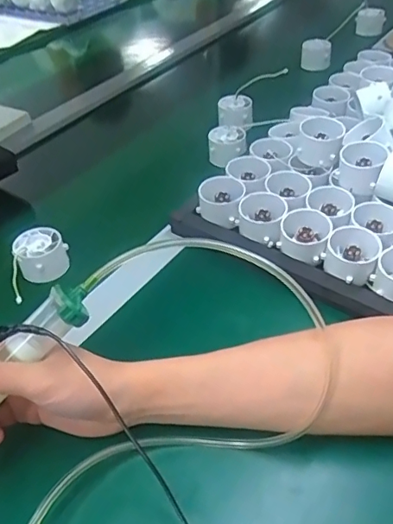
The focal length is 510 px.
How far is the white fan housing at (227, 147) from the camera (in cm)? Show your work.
Endpoints: (224, 125), (224, 168)
Real span ≈ 5.8 cm
Span in pixels = 168 - 125 = 43 px
Distance from the camera = focal length × real span / span in pixels = 510 × 5.8 / 43 = 68.8 cm
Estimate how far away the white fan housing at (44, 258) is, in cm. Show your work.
Endpoints: (11, 253), (68, 253)
Real span ≈ 6.0 cm
Span in pixels = 68 - 11 = 57 px
Distance from the camera = focal length × real span / span in pixels = 510 × 6.0 / 57 = 53.7 cm
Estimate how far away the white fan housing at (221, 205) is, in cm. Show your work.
Endpoints: (224, 175), (224, 227)
Real span ≈ 5.7 cm
Span in pixels = 227 - 175 = 52 px
Distance from the camera = focal length × real span / span in pixels = 510 × 5.7 / 52 = 55.9 cm
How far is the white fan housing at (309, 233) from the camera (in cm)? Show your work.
Endpoints: (306, 208), (306, 263)
Real span ≈ 5.6 cm
Span in pixels = 263 - 208 = 55 px
Distance from the camera = focal length × real span / span in pixels = 510 × 5.6 / 55 = 51.9 cm
